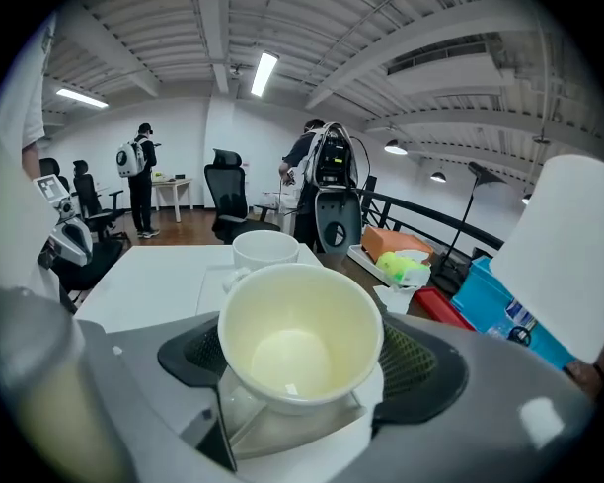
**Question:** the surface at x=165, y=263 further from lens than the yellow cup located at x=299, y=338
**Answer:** yes

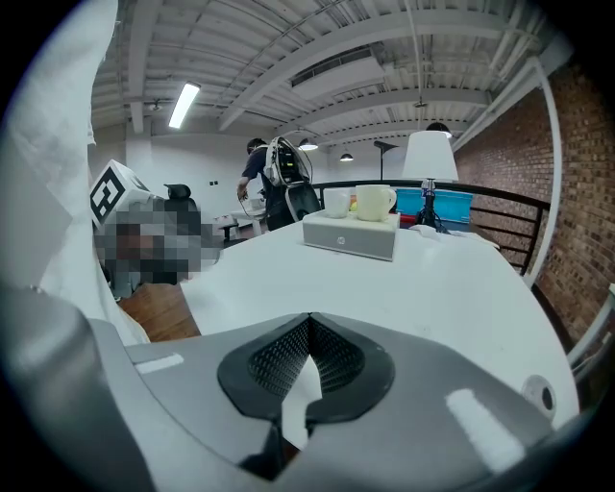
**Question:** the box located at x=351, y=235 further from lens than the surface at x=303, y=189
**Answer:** no

